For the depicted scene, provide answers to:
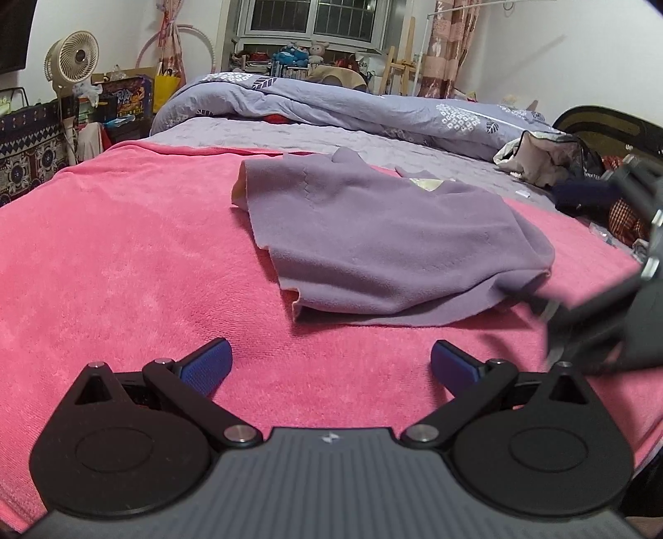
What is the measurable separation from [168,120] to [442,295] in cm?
108.2

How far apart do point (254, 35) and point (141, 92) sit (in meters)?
1.555

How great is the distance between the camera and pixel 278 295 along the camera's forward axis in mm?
185

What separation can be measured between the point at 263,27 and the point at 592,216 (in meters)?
3.158

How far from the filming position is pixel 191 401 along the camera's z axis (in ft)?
0.233

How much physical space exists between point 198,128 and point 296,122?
0.379 meters

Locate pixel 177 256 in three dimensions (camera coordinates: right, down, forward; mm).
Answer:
(-111, -10, 202)

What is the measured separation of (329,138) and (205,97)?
479 mm

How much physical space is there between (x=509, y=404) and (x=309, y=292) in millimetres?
117

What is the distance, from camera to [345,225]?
21.9cm

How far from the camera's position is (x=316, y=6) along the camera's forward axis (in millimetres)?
2255

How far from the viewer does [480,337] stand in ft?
0.572

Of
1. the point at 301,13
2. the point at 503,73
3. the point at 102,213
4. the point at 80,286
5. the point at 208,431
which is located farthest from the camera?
the point at 301,13

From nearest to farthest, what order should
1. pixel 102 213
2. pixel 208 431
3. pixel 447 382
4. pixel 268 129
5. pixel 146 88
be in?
1. pixel 208 431
2. pixel 447 382
3. pixel 102 213
4. pixel 268 129
5. pixel 146 88

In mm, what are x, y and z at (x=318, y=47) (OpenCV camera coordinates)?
(-146, -2171, 2444)

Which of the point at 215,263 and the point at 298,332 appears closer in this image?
the point at 298,332

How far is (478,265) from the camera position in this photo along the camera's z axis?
0.675 feet

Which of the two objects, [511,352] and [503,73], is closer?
[511,352]

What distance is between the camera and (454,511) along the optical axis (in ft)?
0.124

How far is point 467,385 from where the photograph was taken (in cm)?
10.3

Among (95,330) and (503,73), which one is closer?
(95,330)

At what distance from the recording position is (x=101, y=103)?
1147 millimetres

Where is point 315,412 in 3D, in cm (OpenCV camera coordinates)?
(-0.7, 6.0, 12.2)
